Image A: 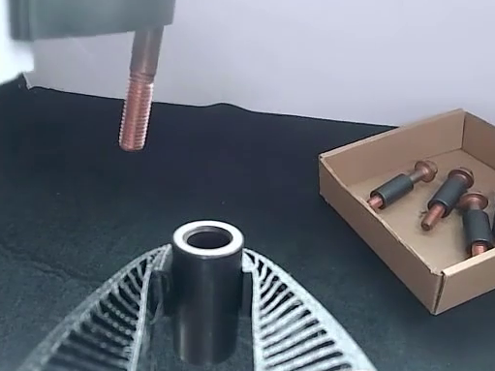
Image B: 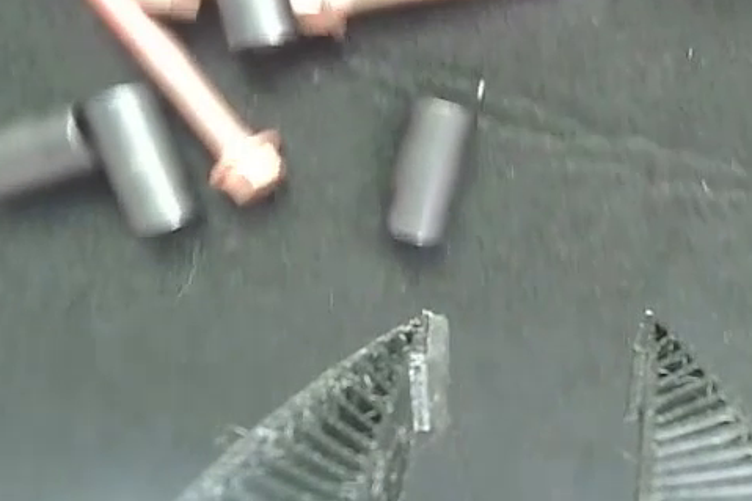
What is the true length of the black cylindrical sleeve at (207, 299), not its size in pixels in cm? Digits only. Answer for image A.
4.3
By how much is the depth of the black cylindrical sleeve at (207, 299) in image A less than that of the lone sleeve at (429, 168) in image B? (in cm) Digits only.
7.0
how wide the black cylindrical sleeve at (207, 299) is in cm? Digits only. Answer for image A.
2.1
